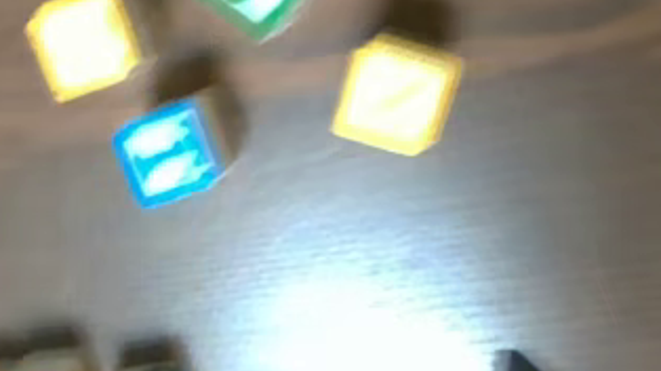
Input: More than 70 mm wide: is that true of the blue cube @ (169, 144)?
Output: nope
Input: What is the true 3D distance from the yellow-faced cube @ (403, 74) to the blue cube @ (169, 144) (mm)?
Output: 85
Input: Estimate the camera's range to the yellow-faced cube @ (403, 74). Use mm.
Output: 221
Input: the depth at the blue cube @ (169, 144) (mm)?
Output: 241
